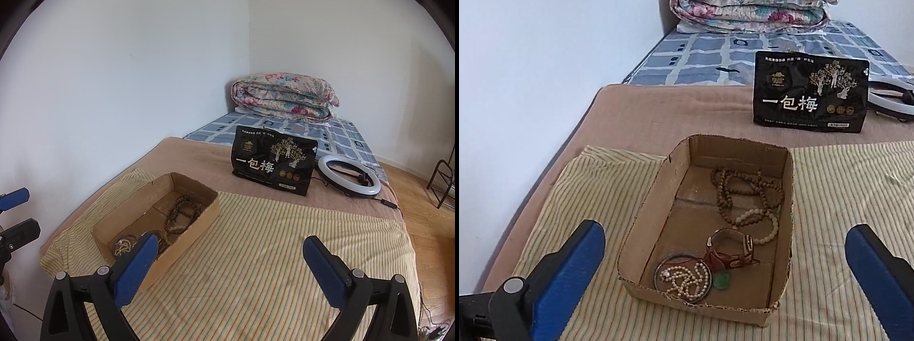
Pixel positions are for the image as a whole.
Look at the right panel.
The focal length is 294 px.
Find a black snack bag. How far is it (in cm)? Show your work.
Location: (812, 98)
Endpoints: (806, 130), (813, 54)
Size in pixels = √((813 - 806)² + (130 - 54)²) = 76 px
Real size ≈ 15.1 cm
Distance = focal length × real size / size in pixels = 294 × 15.1 / 76 = 58.4 cm
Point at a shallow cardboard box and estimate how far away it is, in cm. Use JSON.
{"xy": [646, 217], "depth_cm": 34.2}
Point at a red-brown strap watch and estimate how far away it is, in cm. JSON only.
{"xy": [731, 250], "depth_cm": 35.1}
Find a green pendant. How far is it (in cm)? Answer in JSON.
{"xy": [720, 282], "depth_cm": 31.1}
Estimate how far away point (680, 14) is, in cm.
118.5
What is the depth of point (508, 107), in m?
0.383
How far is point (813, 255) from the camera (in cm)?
34.3
